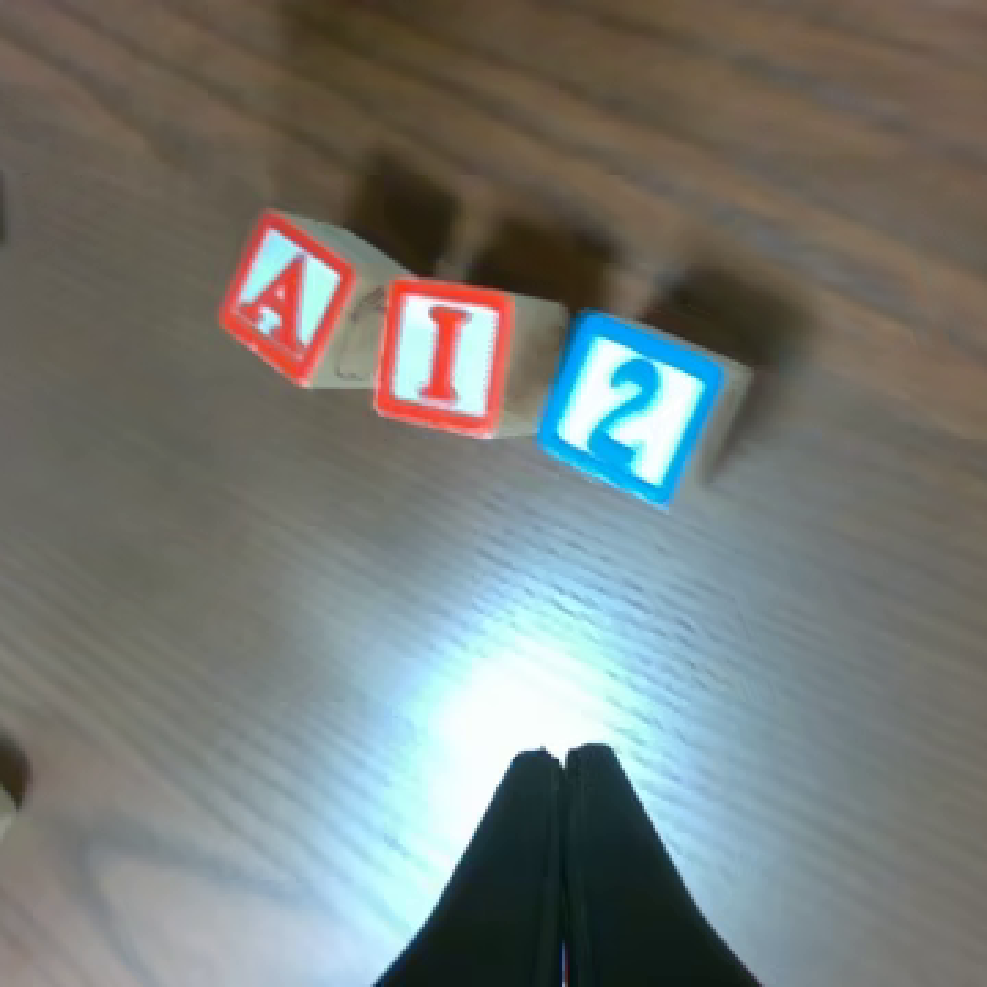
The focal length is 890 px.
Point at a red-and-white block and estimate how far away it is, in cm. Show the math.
Location: (470, 338)
Edge pixels: (456, 430), (481, 290)
Size in the image = √((481 − 456)² + (430 − 290)²) = 142 px
Real size ≈ 2.9 cm
Distance from the camera = focal length × real size / size in the image = 890 × 2.9 / 142 = 18.2 cm
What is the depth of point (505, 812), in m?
0.08
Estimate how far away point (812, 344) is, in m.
0.19
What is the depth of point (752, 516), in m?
0.19
